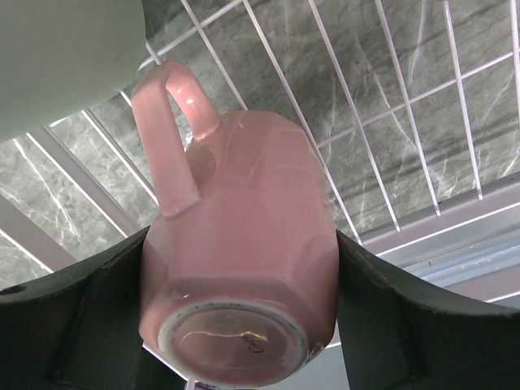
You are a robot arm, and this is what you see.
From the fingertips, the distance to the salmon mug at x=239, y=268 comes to 6 centimetres.
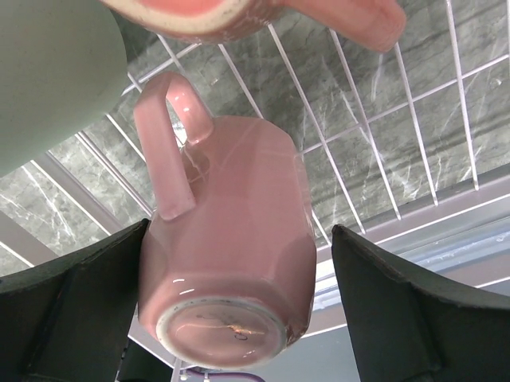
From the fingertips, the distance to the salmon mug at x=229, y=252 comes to 5 centimetres.
